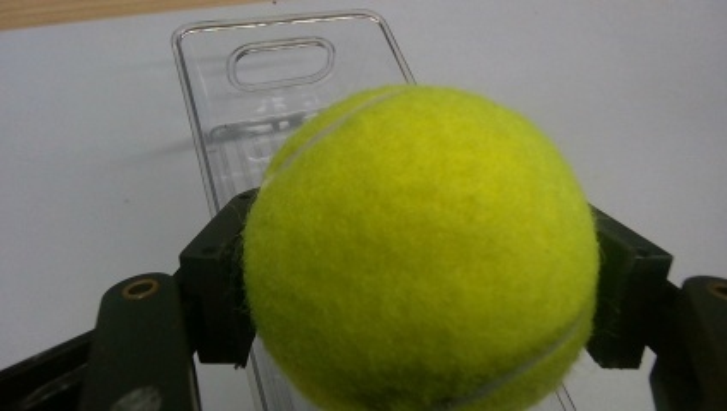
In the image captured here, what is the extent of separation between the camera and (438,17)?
312 millimetres

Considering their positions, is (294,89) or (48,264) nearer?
(48,264)

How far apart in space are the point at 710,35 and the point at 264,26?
45.4cm

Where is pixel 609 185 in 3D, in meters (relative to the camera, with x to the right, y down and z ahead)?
(0.182, -0.015, 0.274)

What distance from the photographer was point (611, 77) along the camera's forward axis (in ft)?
1.062

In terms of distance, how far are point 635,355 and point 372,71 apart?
0.801ft

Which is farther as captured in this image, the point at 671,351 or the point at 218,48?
the point at 218,48

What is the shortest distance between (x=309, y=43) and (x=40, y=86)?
0.168m

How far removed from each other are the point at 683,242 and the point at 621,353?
260mm

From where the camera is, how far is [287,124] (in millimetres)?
244

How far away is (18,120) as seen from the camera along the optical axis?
21.2cm

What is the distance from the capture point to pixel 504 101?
0.943 ft

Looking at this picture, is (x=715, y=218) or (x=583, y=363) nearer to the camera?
(x=583, y=363)

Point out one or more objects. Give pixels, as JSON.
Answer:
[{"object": "yellow-green tennis ball", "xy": [420, 249]}, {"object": "clear plastic tray", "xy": [258, 95]}]

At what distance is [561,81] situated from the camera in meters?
0.309

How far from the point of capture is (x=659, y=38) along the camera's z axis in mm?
359

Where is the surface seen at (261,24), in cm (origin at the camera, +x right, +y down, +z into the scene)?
(-4.9, -8.6, 17.6)

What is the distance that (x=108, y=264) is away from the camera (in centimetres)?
18.9
